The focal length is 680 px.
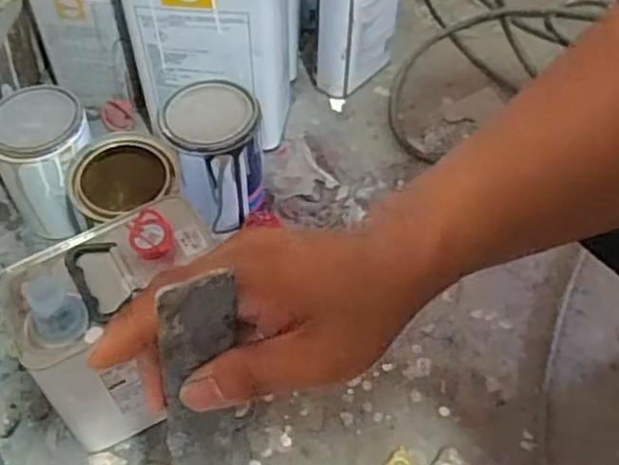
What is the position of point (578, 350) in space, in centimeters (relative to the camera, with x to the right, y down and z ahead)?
(25.1, 11.4, 67.8)

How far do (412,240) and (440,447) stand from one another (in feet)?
1.216

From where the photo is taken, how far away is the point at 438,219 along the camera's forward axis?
0.991 feet

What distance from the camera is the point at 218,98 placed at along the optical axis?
711 millimetres

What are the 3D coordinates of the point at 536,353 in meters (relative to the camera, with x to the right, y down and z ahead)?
(0.211, 0.117, 0.673)

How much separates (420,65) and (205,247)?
0.519 meters

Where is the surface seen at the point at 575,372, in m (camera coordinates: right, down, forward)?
(0.243, 0.133, 0.665)

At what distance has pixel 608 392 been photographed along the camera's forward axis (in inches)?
25.46

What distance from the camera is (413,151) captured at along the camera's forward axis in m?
0.854

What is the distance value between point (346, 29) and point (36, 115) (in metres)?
0.373

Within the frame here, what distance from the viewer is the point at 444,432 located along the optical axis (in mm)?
620

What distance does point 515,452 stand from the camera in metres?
0.609

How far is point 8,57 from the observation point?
79.6 cm

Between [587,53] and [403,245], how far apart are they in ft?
0.411

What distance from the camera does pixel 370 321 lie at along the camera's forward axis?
0.290 m

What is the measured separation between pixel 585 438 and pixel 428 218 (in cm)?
41.6

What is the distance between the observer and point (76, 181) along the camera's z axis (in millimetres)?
630
